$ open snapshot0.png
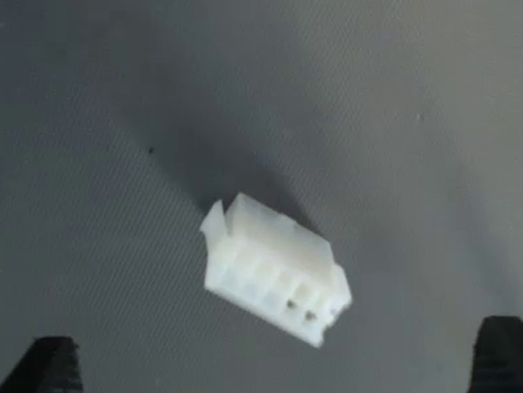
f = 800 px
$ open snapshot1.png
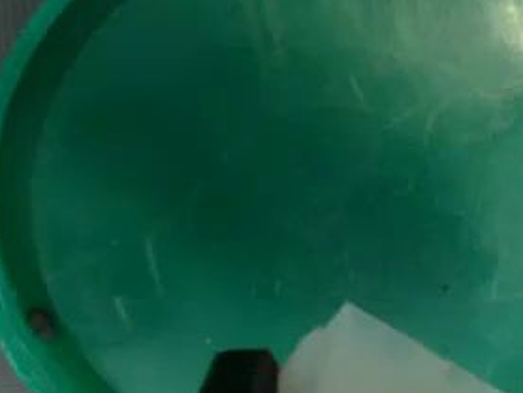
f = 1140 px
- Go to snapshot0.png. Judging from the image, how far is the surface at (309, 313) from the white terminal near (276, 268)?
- I get 1.1 cm.
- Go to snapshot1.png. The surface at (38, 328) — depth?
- It's roughly 14.7 cm from the lens.
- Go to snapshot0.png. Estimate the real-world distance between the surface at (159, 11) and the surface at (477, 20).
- About 6.0 cm, straight-line.
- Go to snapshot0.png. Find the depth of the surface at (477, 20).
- Estimated at 15.2 cm.
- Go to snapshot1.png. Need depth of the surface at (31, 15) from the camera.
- 13.0 cm from the camera.
